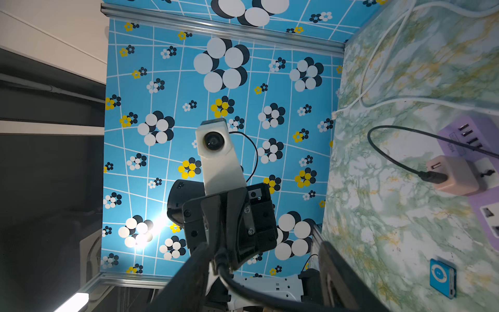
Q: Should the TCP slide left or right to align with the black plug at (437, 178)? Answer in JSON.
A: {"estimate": "right"}
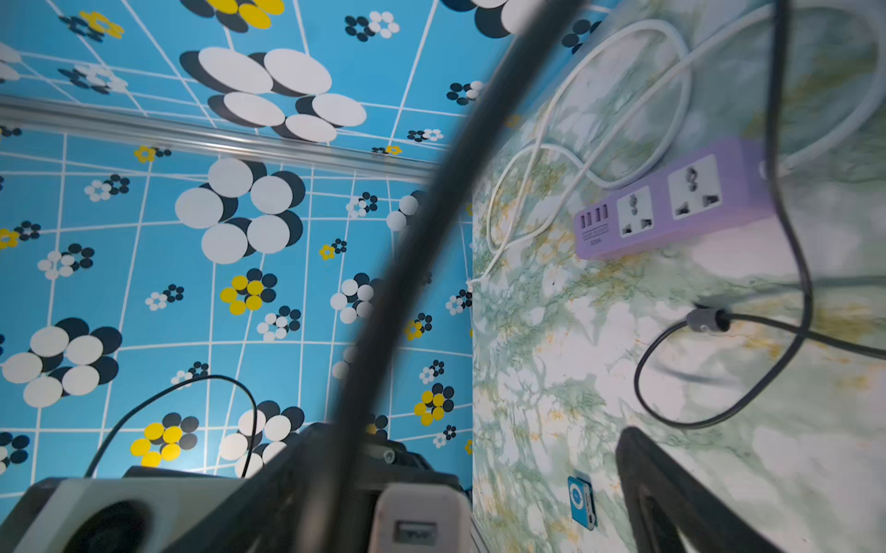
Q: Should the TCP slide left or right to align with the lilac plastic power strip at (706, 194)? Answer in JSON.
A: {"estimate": "right"}
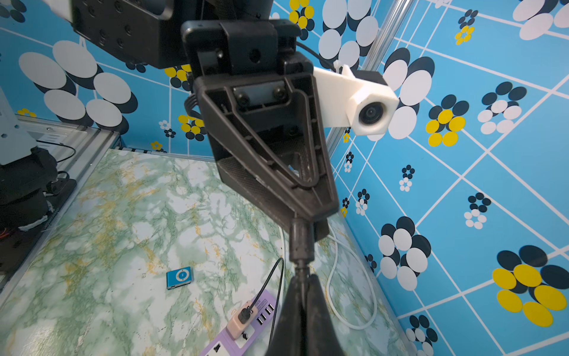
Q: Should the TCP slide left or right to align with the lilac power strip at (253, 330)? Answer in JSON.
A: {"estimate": "left"}
